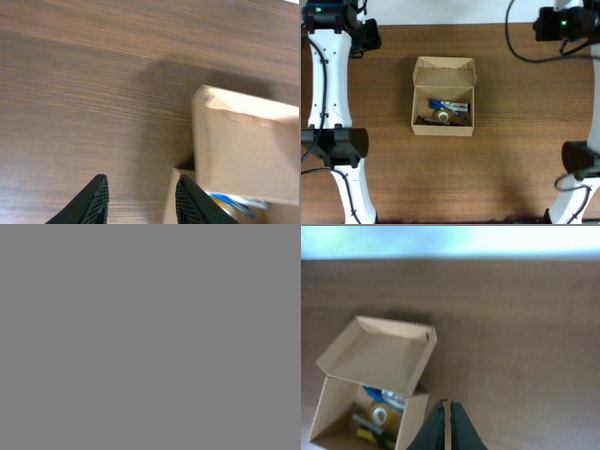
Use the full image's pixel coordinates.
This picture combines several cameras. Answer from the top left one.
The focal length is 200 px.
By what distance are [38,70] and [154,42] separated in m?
0.19

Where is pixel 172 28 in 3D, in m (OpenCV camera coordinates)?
(0.039, -0.142, 0.342)

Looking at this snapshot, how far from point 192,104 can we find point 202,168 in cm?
12.6

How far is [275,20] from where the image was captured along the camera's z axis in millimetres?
377

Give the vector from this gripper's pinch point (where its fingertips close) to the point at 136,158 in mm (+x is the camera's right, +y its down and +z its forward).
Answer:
(-20, 44, 243)

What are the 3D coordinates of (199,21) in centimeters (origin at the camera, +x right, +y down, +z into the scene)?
(8.7, -15.7, 35.0)

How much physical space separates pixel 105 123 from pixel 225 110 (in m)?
0.20

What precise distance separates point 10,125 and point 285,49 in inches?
19.50

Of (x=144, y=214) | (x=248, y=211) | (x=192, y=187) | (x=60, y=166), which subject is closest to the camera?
(x=192, y=187)

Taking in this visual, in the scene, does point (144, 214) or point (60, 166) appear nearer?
point (60, 166)

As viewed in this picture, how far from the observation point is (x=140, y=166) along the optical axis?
0.34 metres

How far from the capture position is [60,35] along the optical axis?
31.0 centimetres

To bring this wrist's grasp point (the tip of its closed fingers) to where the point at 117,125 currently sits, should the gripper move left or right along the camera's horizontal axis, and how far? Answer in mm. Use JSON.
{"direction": "left", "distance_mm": 49}

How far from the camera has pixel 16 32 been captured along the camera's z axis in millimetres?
299

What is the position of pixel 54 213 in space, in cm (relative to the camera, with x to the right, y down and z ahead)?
(-15.2, 16.3, 31.7)

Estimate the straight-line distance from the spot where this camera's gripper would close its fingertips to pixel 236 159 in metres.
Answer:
0.23

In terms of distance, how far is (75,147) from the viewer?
320 mm

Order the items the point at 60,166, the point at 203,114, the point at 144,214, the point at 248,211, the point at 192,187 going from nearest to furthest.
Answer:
the point at 192,187
the point at 203,114
the point at 60,166
the point at 144,214
the point at 248,211

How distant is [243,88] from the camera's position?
37.0 cm

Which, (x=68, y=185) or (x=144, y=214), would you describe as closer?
(x=68, y=185)

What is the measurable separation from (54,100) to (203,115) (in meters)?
0.23

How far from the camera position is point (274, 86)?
0.38 m

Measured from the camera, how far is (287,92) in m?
0.39

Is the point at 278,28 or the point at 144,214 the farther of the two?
the point at 278,28

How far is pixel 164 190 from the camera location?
349 mm

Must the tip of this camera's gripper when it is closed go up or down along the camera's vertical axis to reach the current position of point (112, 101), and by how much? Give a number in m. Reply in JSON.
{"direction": "up", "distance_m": 0.052}

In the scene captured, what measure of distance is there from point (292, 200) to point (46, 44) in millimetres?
421
